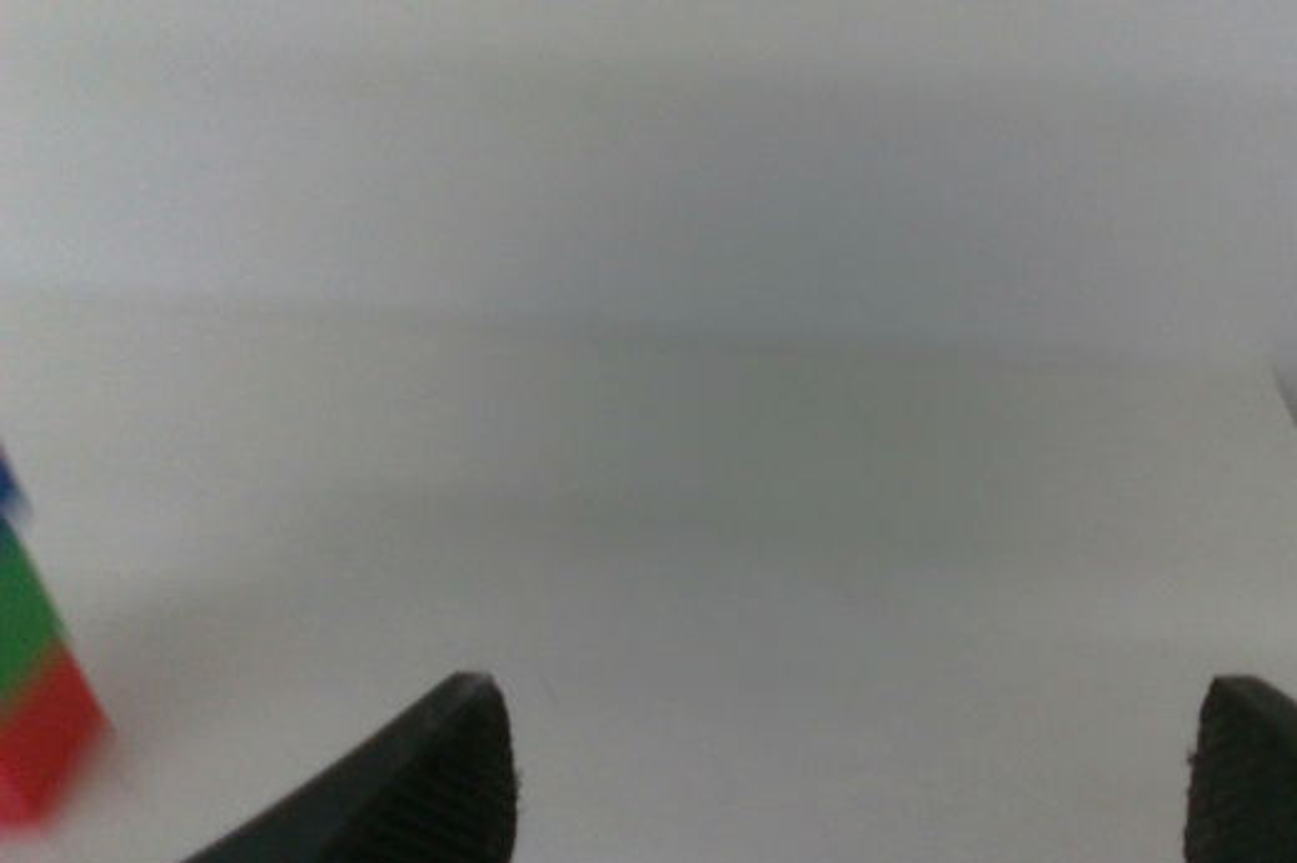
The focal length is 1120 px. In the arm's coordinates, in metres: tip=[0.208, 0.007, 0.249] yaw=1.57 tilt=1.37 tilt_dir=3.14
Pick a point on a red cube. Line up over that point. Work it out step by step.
Red cube: pixel (46, 744)
Going straight down, the gripper lands: below the picture
Error right in the picture ≈ -0.265 m
Error up in the picture ≈ 0.194 m
Picture right, in the arm's axes = (cos(yaw), sin(yaw)) = (cos(1.57), sin(1.57)) = (0.001, 1.000)
Picture up, in the arm's axes = (-sin(yaw), cos(yaw)) = (-1.000, 0.001)
Move = error right * picture right + error up * picture up = -0.265 * (0.001, 1.000) + 0.194 * (-1.000, 0.001) = (-0.194, -0.265) m
New position = tip + move = (0.208, 0.007) + (-0.194, -0.265) = (0.014, -0.258) m
Distance to move = sqrt((-0.194)^2 + (-0.265)^2) = 0.328 m
Lined up to begin with (within 0.02 m)? 0.328 >= 0.02, so no
